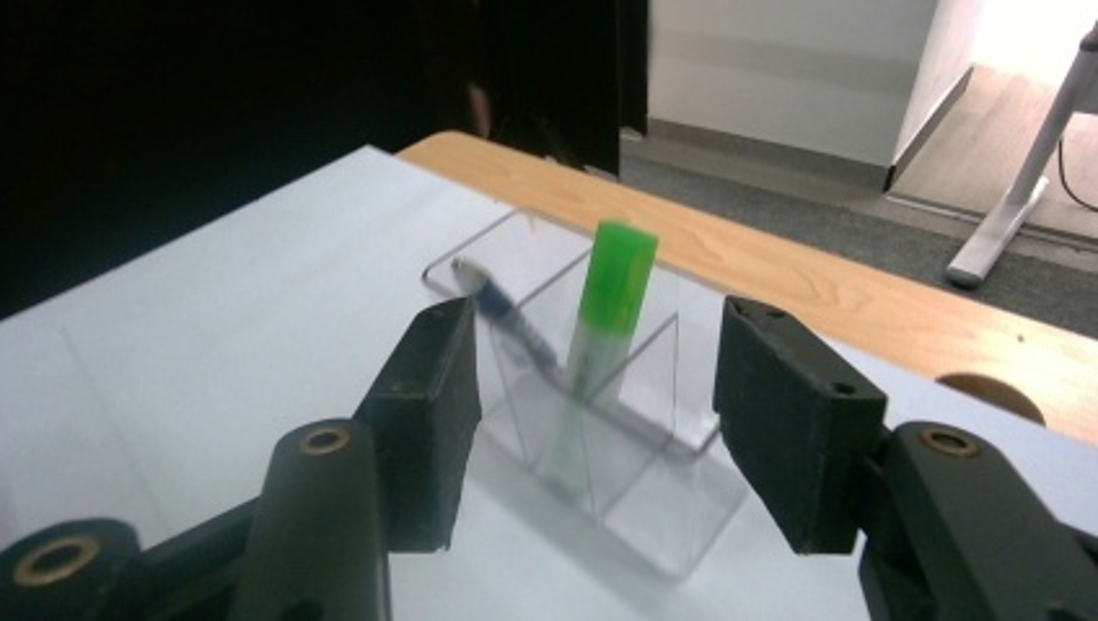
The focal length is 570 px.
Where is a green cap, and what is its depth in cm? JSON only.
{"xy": [622, 252], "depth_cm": 20.8}
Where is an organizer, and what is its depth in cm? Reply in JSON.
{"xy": [620, 446], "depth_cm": 18.3}
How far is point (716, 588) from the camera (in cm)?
21.8
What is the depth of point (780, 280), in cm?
37.7
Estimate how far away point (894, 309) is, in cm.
34.4
